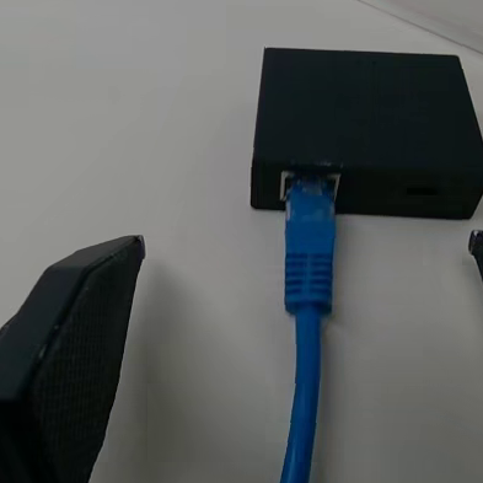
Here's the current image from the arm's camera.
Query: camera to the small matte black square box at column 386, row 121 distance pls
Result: Roughly 11.9 cm.
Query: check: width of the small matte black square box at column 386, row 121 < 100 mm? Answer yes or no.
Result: Yes.
